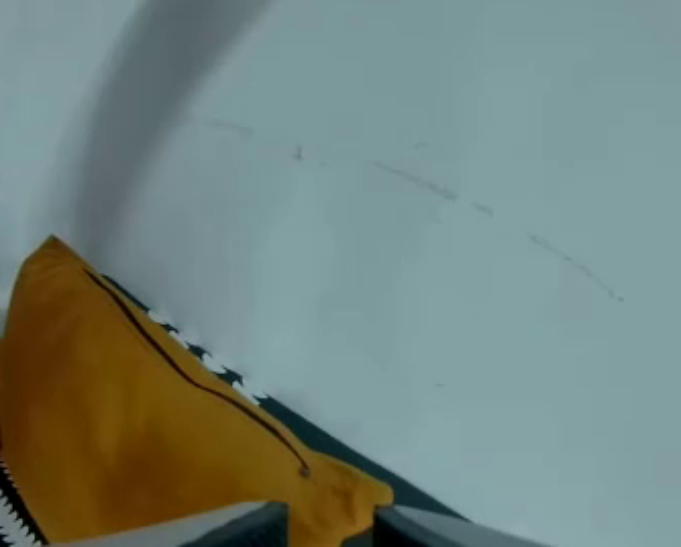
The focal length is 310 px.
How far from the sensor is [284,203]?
331mm

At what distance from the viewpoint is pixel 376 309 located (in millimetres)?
305

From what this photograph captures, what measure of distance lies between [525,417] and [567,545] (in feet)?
0.687

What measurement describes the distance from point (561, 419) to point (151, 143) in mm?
600

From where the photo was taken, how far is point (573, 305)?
9.20 inches

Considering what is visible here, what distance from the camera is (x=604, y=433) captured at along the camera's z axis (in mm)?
222

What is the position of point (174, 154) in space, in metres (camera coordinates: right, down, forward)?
(-0.215, -0.166, 0.382)

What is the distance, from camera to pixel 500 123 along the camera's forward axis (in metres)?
0.246

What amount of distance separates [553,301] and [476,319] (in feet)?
0.233

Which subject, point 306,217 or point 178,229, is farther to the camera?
point 178,229

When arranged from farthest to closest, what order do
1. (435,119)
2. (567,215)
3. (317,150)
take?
1. (317,150)
2. (435,119)
3. (567,215)

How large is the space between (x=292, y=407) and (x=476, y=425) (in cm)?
22.0

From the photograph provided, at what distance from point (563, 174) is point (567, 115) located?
5.2 cm

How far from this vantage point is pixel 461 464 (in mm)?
282

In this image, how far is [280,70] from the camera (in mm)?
316

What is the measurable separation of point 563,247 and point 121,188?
0.576 m

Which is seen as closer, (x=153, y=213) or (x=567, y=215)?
(x=567, y=215)

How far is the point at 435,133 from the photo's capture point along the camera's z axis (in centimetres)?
26.7

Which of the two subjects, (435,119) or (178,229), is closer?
(435,119)

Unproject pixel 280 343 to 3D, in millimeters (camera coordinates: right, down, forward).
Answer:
(-72, 82, 354)

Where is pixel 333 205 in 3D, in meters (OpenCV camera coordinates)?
(-0.007, -0.068, 0.311)

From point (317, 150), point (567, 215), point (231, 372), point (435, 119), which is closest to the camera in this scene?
point (567, 215)

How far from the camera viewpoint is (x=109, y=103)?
1.393 feet
